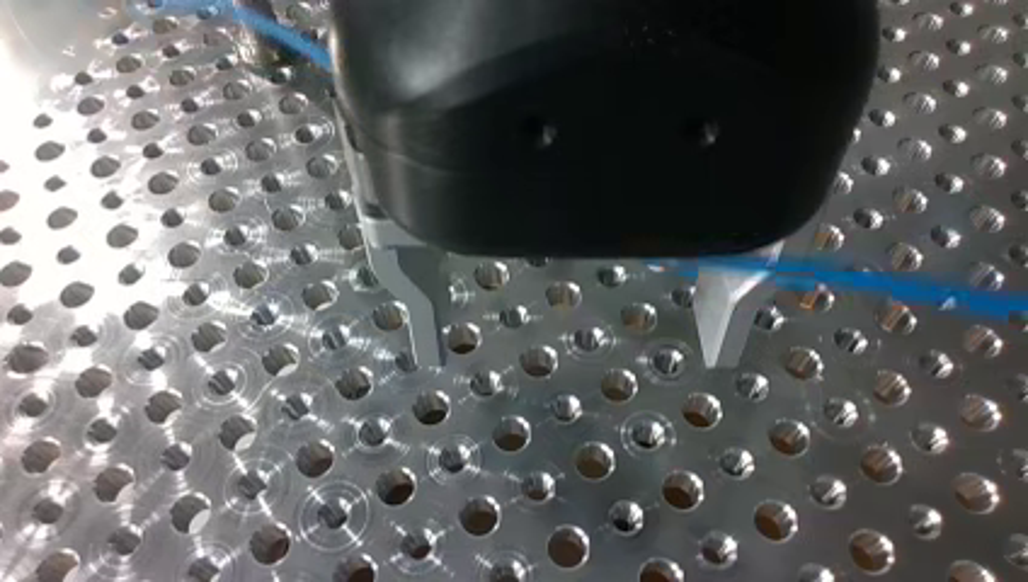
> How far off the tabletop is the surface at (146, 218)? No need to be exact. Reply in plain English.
Its height is 0 centimetres.
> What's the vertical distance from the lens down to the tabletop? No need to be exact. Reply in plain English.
It's 16 centimetres up.
